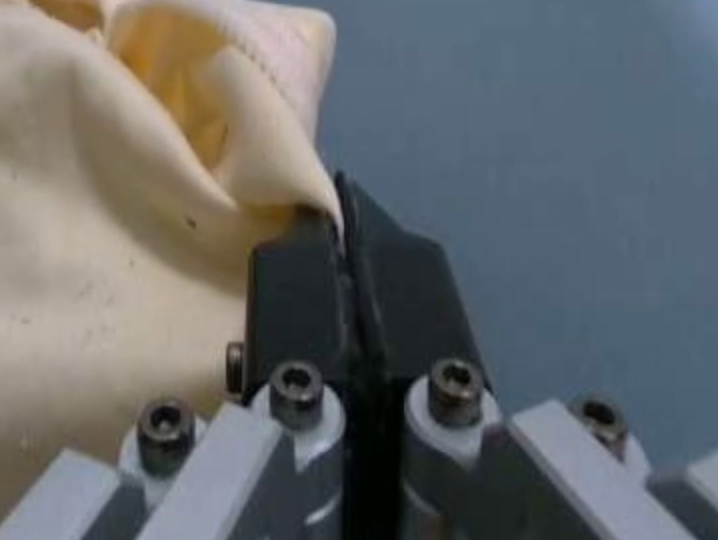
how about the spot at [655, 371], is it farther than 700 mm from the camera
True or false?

False.

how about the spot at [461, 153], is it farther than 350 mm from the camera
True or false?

True.

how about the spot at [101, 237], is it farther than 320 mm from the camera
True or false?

False.

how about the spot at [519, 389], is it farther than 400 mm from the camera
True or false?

True.

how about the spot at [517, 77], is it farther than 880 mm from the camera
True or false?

False.

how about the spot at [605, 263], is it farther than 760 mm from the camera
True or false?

False.

